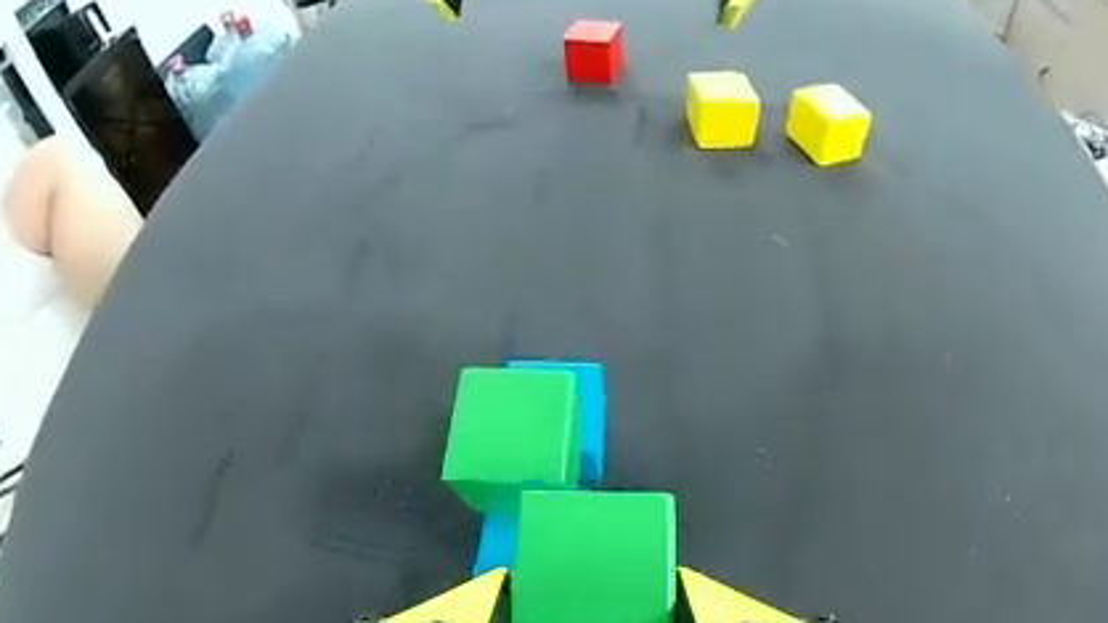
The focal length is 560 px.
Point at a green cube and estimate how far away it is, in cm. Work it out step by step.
Location: (597, 552)
Endpoints: (512, 573), (674, 573)
Size in pixels = 674 - 512 = 162 px
Real size ~ 2.9 cm
Depth = focal length * real size / size in pixels = 560 * 2.9 / 162 = 10.0 cm
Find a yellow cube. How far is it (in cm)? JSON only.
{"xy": [825, 120], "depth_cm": 24.0}
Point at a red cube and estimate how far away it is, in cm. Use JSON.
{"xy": [592, 41], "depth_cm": 28.9}
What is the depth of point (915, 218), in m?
0.240
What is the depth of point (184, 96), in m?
1.320
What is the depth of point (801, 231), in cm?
23.8
